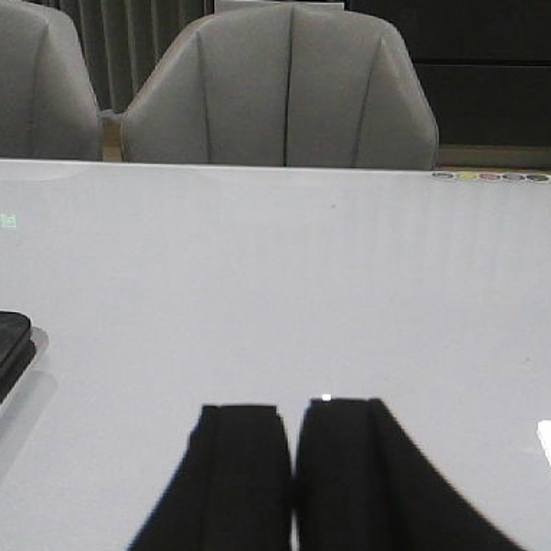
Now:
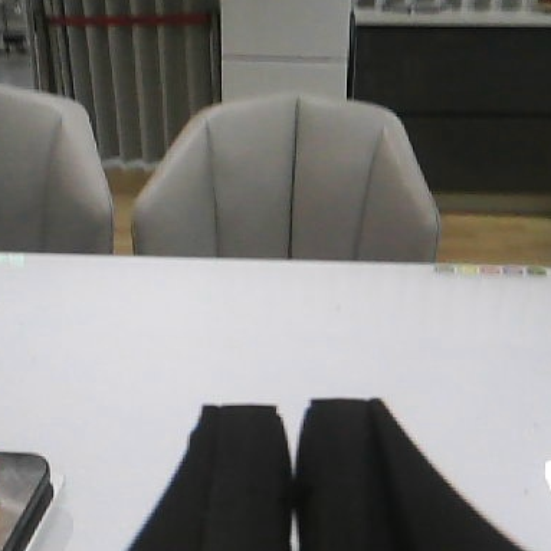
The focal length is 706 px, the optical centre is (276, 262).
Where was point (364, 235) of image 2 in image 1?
[361, 150]
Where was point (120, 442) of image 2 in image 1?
[106, 315]
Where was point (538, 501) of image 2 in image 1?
[538, 367]
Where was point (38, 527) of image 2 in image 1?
[19, 380]
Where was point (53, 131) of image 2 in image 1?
[39, 40]
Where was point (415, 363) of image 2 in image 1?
[411, 251]
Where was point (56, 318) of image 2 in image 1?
[41, 211]
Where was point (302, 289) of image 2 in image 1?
[296, 189]
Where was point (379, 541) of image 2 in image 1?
on the gripper
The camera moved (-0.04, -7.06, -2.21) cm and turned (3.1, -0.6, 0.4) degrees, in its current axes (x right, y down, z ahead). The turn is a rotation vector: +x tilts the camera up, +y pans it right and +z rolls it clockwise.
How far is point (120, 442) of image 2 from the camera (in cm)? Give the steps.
Same point in image 1: (106, 315)
Lens distortion: small
Corrected for the turn = (106, 315) rotated by (-3.1, 0.6, -0.4) degrees = (113, 355)
Shift in y = 355 - 442 = -87 px
Pixels from centre = 355 - 262 = 93 px
Depth = (focal length * move down - pixels from centre * move ahead) / shift = (706 * (-7.06) - 93 * (-2.21)) / (-87) = (-4984.36 - (-205.53)) / (-87) = -4778.83 / (-87) = 54.9 cm
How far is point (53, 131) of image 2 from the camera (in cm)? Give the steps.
Same point in image 1: (39, 40)
Lens distortion: small
Corrected for the turn = (39, 40) rotated by (-3.1, 0.6, -0.4) degrees = (49, 84)
Shift in y = 84 - 131 = -47 px
Pixels from centre = 84 - 262 = -178 px
Depth = (focal length * move down - pixels from centre * move ahead) / shift = (706 * (-7.06) - (-178) * (-2.21)) / (-47) = (-4984.36 - 393.38) / (-47) = -5377.74 / (-47) = 114.4 cm
